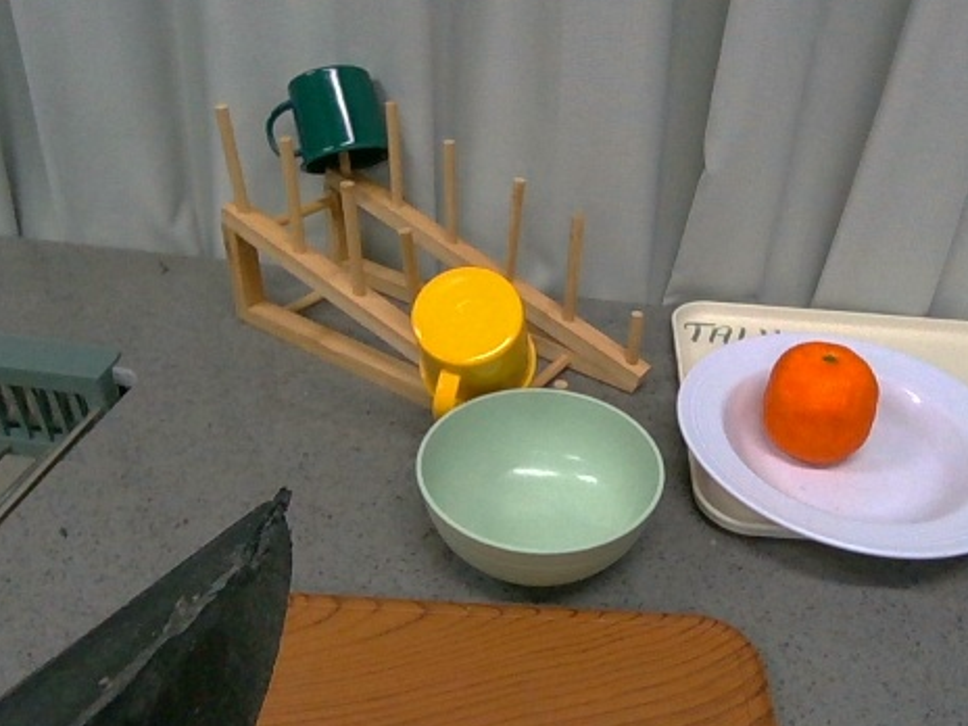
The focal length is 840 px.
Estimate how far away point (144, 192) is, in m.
0.749
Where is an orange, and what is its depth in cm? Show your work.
Location: (820, 395)
Opposite edges: (803, 462), (836, 345)
Apparent span = √((836 - 803)² + (462 - 345)²) = 122 px
Real span ≈ 7.9 cm
Depth = focal length × real span / apparent span = 840 × 7.9 / 122 = 54.4 cm
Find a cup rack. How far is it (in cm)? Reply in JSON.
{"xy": [326, 276], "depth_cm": 59.9}
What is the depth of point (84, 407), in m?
0.614
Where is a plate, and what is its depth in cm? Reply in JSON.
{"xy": [941, 462], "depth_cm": 57.5}
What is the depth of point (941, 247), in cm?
68.5
